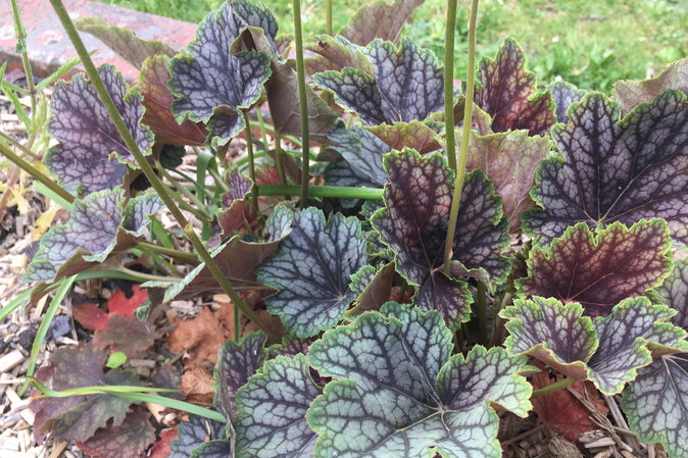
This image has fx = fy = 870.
How far is the burgundy leaf at [633, 165] away from the point at [401, 201]? Round it.

Approximately 15 centimeters

For this image, determine the depth of the silver-green heuchera leaf at [409, 398]. Round it.

Approximately 48 centimeters

Find the distance between the burgundy leaf at [633, 165] and the camera. Round it.

Approximately 54 centimeters

Guess how far the point at [514, 66] is from the lens. Round it.

Approximately 58 centimeters

Tell me the distance from the viewpoint to the point at [448, 409]. Round it.

Approximately 48 centimeters

